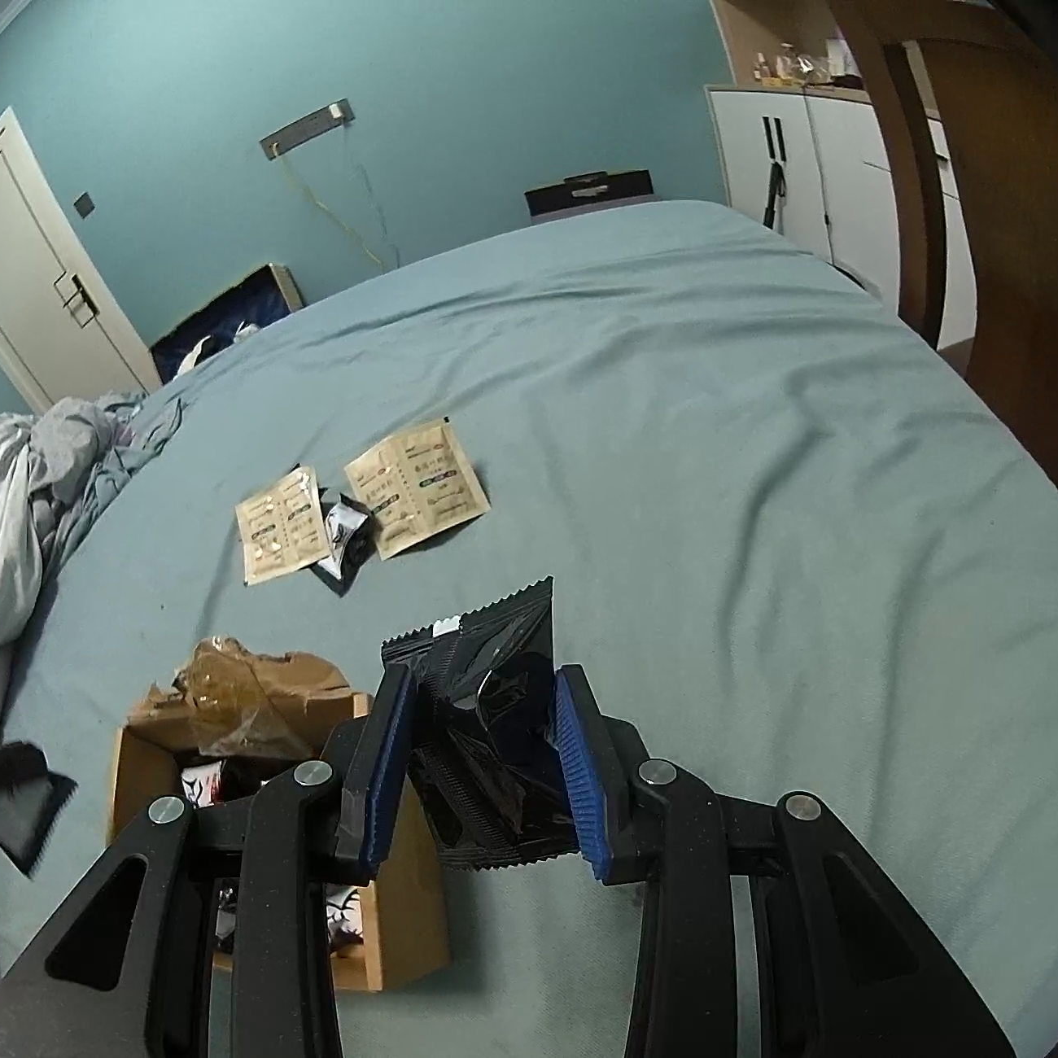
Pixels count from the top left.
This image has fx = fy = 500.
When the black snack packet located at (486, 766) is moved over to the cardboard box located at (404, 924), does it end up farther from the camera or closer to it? farther
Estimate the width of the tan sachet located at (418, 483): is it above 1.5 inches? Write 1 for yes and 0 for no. 1
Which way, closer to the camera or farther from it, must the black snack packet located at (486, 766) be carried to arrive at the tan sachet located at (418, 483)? farther
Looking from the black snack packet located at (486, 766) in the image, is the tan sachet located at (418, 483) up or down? up
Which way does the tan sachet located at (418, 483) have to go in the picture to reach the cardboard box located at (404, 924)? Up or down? down
